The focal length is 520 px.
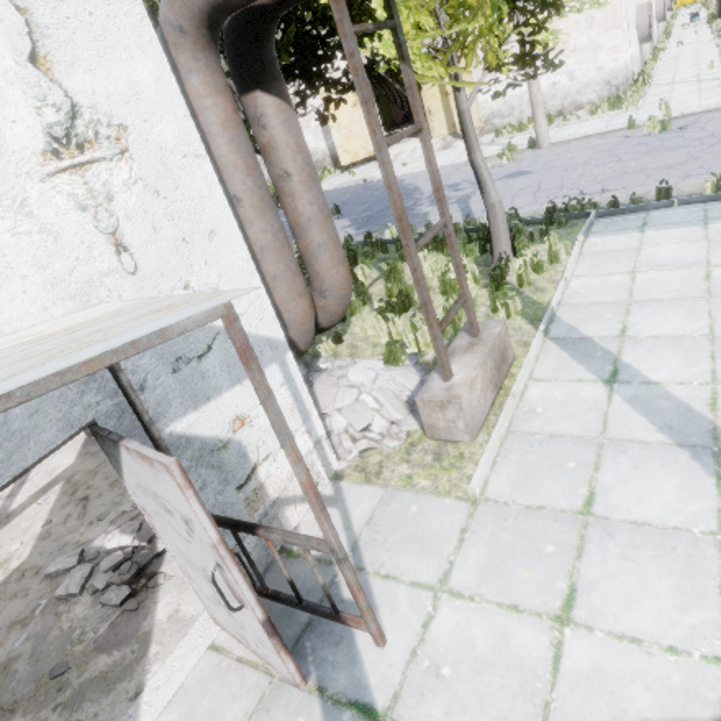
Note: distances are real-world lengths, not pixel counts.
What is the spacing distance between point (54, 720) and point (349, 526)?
2.76 meters

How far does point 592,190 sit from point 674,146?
3.52 meters

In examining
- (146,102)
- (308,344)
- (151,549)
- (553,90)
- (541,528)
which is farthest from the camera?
(553,90)

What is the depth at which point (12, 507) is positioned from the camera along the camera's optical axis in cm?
786

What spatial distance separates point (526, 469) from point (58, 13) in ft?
17.9

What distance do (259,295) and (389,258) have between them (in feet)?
25.4

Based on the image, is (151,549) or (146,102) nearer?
(146,102)

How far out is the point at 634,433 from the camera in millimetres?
5219

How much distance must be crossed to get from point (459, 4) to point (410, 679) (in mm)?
8683

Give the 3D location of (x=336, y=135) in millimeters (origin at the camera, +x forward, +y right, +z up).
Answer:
(26426, -1203, 11832)

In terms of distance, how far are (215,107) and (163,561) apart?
4.75 m

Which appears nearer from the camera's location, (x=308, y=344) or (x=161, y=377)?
(x=161, y=377)

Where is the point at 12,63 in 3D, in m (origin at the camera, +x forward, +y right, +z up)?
(3.40, -2.28, 1.96)

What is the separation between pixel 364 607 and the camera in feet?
13.3

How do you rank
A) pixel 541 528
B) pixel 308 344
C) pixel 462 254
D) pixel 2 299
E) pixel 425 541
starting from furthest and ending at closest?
pixel 462 254
pixel 308 344
pixel 425 541
pixel 541 528
pixel 2 299

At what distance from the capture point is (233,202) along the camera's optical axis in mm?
5750

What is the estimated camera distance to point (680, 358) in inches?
234

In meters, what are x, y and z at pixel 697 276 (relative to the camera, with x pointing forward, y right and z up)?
(7.32, 4.94, 1.26)

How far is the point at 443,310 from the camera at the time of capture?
8370 millimetres

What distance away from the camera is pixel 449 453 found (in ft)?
19.4

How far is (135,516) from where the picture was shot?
6660 millimetres

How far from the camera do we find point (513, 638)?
398 cm

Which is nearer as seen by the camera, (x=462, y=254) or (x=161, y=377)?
(x=161, y=377)
